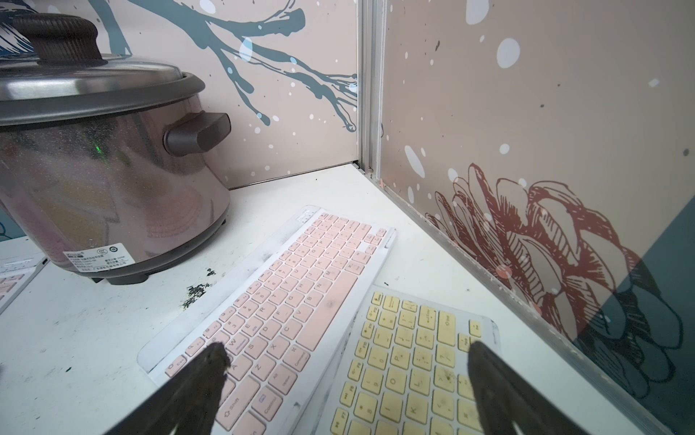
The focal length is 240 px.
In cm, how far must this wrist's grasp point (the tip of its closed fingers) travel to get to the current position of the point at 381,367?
12.0

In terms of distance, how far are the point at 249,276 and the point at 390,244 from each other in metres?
0.167

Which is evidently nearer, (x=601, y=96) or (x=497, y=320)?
(x=601, y=96)

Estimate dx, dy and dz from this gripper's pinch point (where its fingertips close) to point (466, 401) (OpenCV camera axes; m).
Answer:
(0.087, 0.075, 0.082)

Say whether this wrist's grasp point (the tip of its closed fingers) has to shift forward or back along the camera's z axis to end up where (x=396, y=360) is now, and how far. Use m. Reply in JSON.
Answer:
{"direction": "forward", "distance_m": 0.104}

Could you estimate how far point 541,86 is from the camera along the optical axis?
0.709 ft

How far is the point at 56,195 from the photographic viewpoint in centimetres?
19.6

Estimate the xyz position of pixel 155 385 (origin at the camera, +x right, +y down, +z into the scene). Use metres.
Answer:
(-0.151, 0.127, 0.194)

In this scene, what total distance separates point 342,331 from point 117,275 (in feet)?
0.768

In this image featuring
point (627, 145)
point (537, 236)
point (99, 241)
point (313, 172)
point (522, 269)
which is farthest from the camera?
point (313, 172)

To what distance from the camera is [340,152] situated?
534 millimetres

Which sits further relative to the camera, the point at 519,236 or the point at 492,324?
the point at 519,236

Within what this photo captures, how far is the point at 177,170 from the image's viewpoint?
245mm

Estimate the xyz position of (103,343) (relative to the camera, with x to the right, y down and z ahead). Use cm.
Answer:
(-22.1, 10.9, 22.3)

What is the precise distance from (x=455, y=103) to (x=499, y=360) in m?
0.300

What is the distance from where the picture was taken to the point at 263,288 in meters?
0.259

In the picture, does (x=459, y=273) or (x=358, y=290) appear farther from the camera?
(x=459, y=273)

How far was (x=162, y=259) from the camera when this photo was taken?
0.261m

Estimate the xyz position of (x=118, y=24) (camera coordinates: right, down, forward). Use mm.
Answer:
(-305, -238, 327)

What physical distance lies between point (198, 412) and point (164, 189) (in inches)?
8.62

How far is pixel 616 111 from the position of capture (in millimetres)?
177

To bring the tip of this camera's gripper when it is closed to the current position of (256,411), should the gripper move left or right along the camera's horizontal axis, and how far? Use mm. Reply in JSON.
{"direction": "left", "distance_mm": 63}

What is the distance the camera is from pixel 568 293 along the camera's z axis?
9.64 inches

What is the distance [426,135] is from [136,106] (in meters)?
0.344

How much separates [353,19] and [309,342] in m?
0.472

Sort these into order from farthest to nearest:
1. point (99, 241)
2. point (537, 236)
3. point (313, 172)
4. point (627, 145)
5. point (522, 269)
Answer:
point (313, 172), point (522, 269), point (537, 236), point (99, 241), point (627, 145)

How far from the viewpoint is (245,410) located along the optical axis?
172mm
